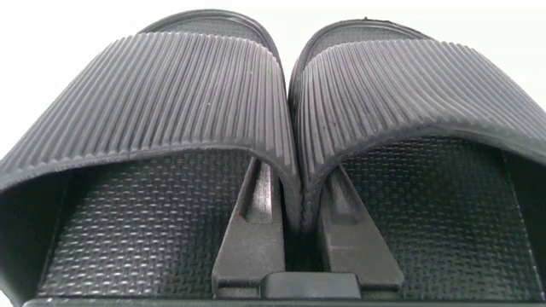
Could you estimate how far the spot at column 426, row 13 is from the camera (mm)?
approximately 254 mm

Along the viewing direction, how far away is the spot at column 445, row 26 (mm)?
approximately 249 mm

The spot at column 445, row 26 is how far from the spot at column 426, row 13 (mm)?
approximately 22 mm

